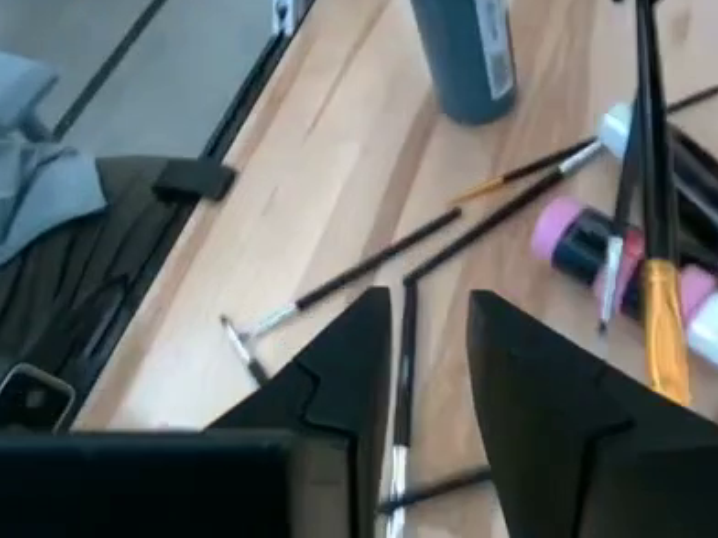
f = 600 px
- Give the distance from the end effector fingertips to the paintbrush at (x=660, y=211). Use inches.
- 2.4 inches
